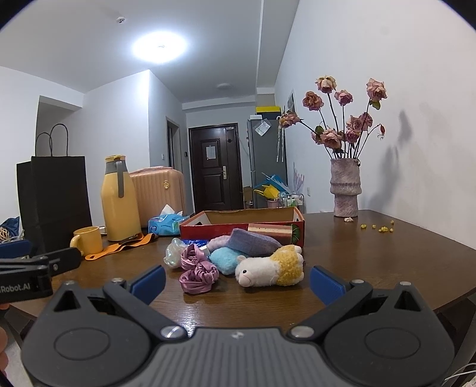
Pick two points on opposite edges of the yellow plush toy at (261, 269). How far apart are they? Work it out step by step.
True size ≈ 11.4 cm
Endpoints: (235, 274), (303, 262)
Size in the image = √((303 - 235)² + (274 - 262)²) = 69 px
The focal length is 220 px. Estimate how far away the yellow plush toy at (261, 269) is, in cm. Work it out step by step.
Distance from the camera = focal length × true size / size in the image = 220 × 11.4 / 69 = 36.3 cm
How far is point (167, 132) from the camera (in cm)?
372.9
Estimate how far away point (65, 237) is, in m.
0.54
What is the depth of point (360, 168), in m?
1.04
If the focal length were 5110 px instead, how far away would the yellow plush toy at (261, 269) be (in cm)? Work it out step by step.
Distance from the camera = focal length × true size / size in the image = 5110 × 11.4 / 69 = 844.3 cm
